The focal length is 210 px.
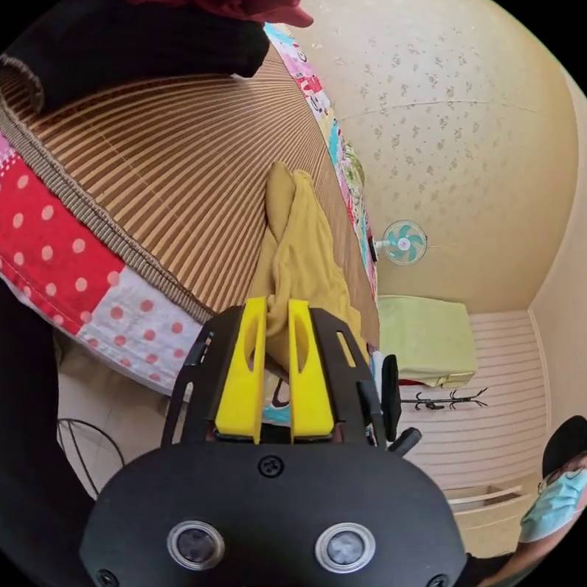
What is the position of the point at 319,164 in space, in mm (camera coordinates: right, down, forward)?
(90, -418, 605)

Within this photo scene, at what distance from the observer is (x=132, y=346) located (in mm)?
124

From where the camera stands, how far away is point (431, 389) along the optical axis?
2070mm

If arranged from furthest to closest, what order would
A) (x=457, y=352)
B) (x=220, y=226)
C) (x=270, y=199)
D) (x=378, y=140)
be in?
(x=457, y=352), (x=378, y=140), (x=270, y=199), (x=220, y=226)

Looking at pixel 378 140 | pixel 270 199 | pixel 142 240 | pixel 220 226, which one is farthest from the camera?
pixel 378 140

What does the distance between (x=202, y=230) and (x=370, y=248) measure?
5.592 feet

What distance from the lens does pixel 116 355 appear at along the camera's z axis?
0.12 meters

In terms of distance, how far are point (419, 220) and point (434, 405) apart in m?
2.03

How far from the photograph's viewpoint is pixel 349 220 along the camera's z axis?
941mm

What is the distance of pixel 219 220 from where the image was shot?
203 mm

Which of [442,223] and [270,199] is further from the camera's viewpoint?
[442,223]

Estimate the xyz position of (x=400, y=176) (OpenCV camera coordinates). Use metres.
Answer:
(0.845, -0.919, 1.382)

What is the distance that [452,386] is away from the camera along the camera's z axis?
1976 mm

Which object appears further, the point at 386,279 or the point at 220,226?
the point at 386,279

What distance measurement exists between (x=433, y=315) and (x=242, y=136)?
2.72 m

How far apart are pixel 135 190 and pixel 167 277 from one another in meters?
0.07

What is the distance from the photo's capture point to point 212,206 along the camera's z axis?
0.19 m

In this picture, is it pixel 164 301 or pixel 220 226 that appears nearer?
pixel 164 301

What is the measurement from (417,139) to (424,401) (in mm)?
2554

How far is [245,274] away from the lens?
233 millimetres

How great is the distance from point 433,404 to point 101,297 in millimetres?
2838

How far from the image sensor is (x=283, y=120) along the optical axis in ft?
1.31

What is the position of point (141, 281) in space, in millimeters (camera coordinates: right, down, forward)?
(-108, -10, 124)
